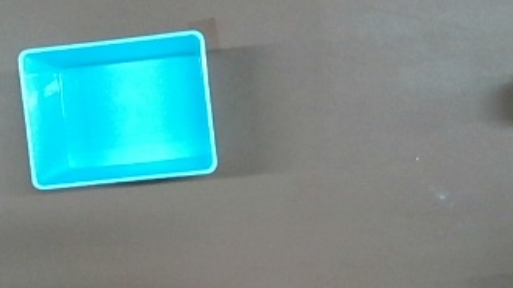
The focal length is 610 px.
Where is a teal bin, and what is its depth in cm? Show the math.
Location: (119, 107)
Edges: (26, 121), (209, 101)
Apparent size = √((209 - 26)² + (121 - 101)²) = 184 px
Actual size ≈ 15.3 cm
Depth = focal length · actual size / apparent size = 610 · 15.3 / 184 = 50.7 cm
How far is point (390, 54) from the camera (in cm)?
51.6
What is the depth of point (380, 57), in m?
0.517
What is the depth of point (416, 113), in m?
0.517
